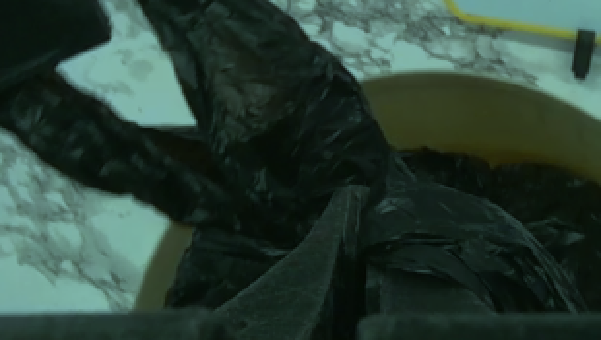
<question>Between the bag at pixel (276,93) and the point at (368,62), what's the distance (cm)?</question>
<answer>The distance is about 37.5 centimetres.</answer>
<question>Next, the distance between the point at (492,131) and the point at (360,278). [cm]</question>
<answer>Somewhere around 19.7 centimetres.</answer>
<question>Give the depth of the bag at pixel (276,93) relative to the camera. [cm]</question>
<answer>Depth: 16.3 centimetres.</answer>
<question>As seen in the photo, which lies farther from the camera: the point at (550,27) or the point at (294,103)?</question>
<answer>The point at (550,27) is the more distant one.</answer>
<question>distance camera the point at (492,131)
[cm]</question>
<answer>I'd say 27.3 centimetres.</answer>
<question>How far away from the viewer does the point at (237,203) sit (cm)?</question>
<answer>Estimated at 18.1 centimetres.</answer>
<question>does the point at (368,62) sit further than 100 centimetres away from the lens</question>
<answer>no</answer>
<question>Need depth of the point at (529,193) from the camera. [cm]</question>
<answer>It's about 27.5 centimetres away.</answer>
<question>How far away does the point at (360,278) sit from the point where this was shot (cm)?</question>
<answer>9.4 centimetres, roughly.</answer>
